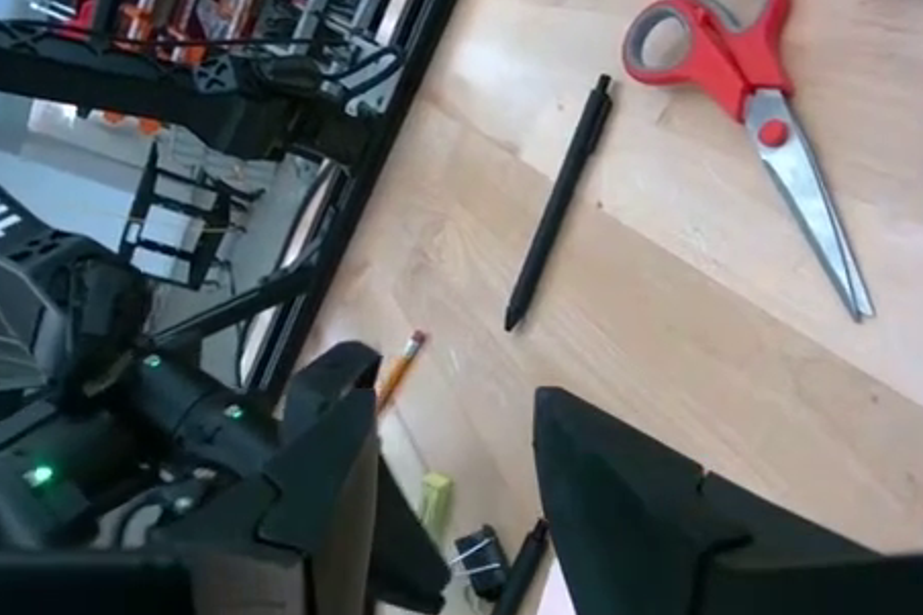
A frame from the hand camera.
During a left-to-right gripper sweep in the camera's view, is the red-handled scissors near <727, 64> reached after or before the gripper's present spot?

after

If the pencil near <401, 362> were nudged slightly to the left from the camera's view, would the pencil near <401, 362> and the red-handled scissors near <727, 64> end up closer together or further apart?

further apart

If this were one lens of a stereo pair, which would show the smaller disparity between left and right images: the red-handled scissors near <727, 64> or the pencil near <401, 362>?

the pencil

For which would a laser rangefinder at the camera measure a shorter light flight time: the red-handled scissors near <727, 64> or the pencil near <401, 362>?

the red-handled scissors

